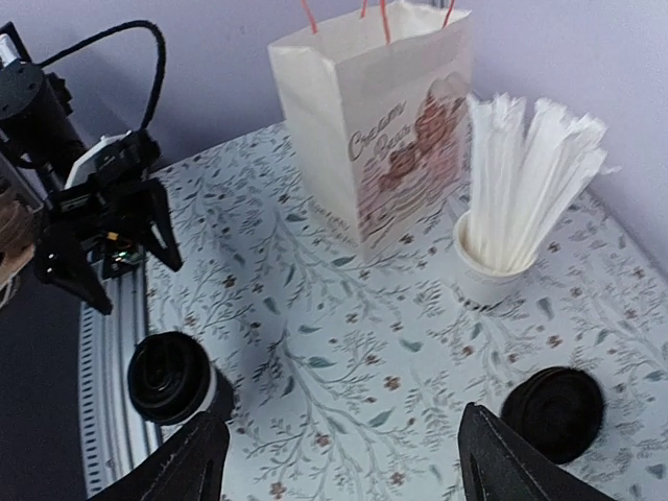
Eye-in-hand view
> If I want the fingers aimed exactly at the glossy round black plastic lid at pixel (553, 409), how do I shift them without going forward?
19.8 cm to the right, 15.6 cm down
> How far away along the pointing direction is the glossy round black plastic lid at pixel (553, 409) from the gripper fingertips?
Approx. 11.0 cm
